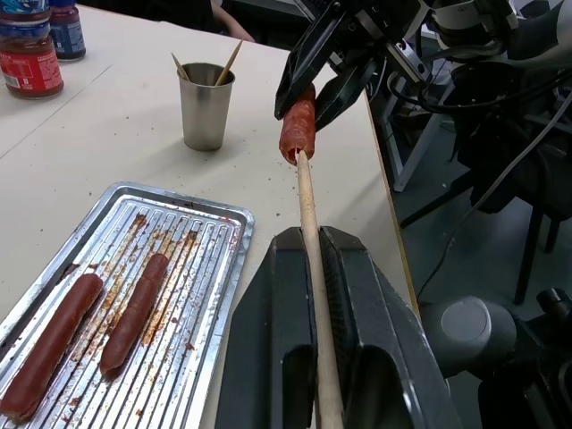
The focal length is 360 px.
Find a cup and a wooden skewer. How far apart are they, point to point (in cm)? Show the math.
Cup: at (206, 102), depth ~ 39.6 cm
Wooden skewer: at (331, 406), depth ~ 6.4 cm
Difference in the image plane ~ 18.7 cm
Depth difference = 39.6 - 6.4 = 33.2 cm
Straight-line distance = sqrt(difference in the image plane**2 + depth difference**2) = sqrt(18.7**2 + 33.2**2) = 38.1 cm
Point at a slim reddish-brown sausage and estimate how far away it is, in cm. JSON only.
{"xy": [295, 142], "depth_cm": 15.0}
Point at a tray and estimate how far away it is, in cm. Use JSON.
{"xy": [138, 221], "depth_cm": 33.0}
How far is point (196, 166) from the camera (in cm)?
41.7
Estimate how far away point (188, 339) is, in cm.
25.8
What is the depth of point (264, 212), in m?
0.375
